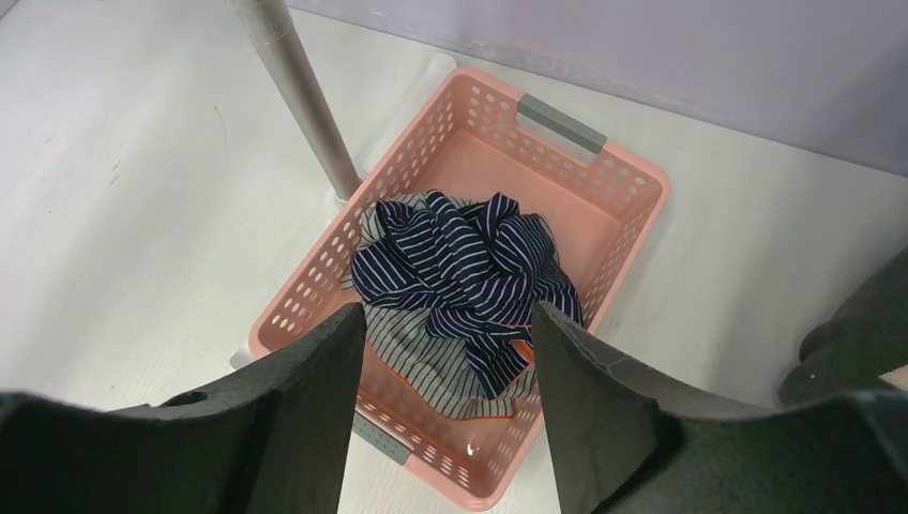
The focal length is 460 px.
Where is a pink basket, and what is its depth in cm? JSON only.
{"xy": [465, 152], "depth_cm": 46.7}
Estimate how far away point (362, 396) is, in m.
0.39
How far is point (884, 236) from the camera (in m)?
0.45
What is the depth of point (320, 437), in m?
0.10
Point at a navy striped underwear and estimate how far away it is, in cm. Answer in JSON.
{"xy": [462, 259], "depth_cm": 29.6}
